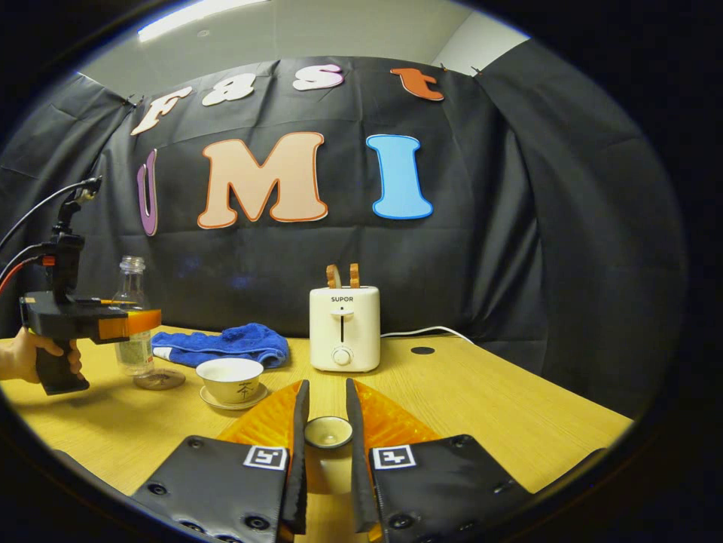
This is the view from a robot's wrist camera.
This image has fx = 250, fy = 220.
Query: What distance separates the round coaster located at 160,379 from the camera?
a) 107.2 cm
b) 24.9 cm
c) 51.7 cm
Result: b)
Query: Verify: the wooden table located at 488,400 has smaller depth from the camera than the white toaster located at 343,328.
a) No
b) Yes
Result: b)
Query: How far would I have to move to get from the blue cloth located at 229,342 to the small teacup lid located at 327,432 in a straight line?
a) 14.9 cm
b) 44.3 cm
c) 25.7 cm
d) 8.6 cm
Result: b)
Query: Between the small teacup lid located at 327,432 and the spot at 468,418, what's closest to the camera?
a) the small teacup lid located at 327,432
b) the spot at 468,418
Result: a)
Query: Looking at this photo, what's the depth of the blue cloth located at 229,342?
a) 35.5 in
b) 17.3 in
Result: b)
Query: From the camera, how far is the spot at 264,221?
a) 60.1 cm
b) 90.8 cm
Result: a)
